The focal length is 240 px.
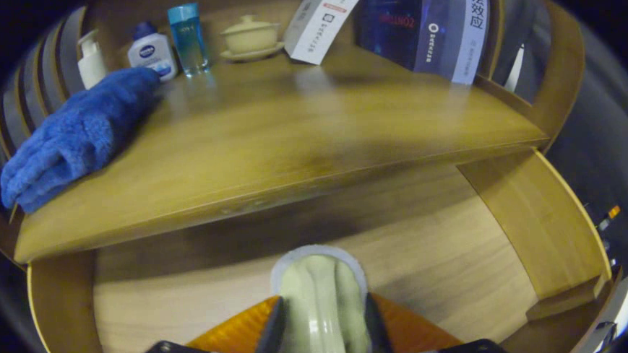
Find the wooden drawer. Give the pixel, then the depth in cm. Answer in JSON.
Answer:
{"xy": [502, 230], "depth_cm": 19.2}

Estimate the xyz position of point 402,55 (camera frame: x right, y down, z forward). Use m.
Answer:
(0.098, -0.169, 0.230)

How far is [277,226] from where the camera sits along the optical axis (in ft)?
0.69

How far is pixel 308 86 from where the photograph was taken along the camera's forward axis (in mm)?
184

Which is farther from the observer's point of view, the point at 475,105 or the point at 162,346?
the point at 475,105

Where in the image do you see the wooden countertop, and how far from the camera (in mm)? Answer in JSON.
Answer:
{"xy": [307, 136], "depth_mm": 129}

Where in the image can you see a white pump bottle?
(90, 60)

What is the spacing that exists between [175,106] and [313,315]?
225 mm

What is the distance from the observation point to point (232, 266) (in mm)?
185

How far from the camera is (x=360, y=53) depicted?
0.28 m

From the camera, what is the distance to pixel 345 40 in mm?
340

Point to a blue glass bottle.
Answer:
(188, 37)

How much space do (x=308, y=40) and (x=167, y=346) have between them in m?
0.29

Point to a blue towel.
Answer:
(76, 136)

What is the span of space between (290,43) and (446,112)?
19.4cm

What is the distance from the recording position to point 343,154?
11.6 centimetres

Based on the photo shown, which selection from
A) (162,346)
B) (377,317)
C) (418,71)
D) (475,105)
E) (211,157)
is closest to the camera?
(162,346)

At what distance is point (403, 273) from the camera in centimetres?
17.3

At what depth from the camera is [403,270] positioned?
17.5cm

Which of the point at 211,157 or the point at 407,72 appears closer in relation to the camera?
the point at 211,157

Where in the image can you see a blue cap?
[144,30]

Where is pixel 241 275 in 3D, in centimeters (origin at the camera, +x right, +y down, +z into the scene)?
(-6.3, 9.4, 17.9)
